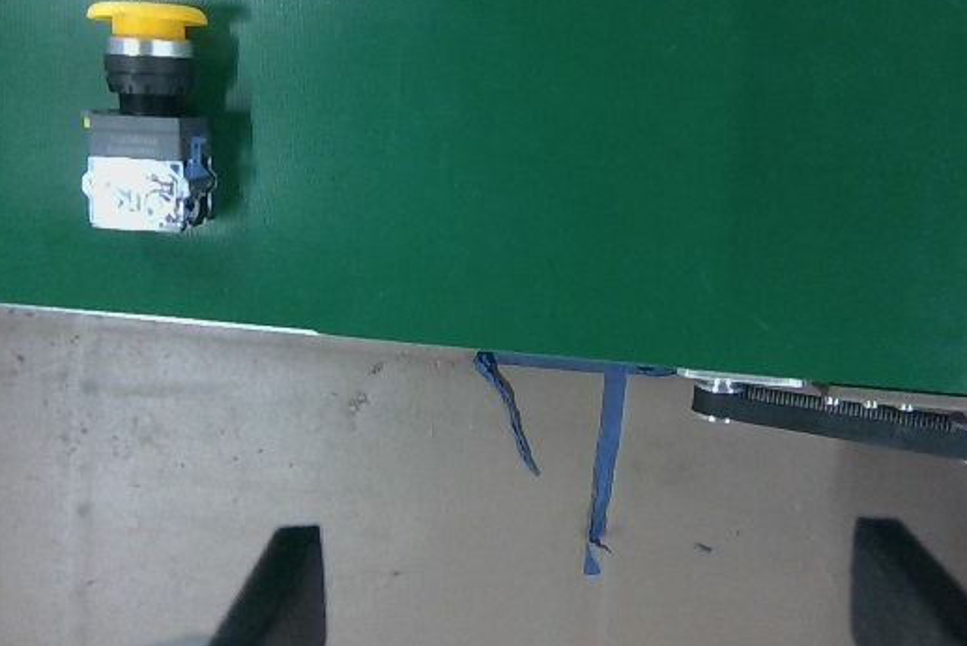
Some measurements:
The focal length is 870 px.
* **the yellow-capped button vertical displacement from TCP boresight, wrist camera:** Up: 11.5 cm.
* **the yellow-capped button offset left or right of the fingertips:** Left: 14.9 cm.
